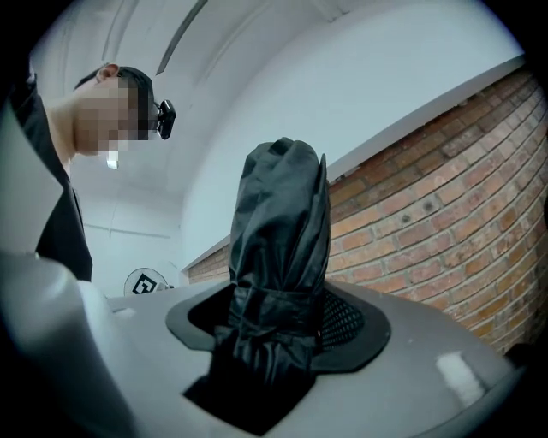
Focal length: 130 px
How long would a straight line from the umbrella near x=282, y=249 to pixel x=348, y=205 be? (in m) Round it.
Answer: About 0.45 m
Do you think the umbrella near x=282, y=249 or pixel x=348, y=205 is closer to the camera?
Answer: The umbrella near x=282, y=249
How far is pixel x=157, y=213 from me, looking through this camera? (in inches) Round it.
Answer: About 86 in
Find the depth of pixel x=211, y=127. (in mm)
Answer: About 1556 mm
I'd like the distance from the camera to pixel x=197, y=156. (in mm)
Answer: About 1903 mm
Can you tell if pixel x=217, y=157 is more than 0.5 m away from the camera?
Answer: Yep
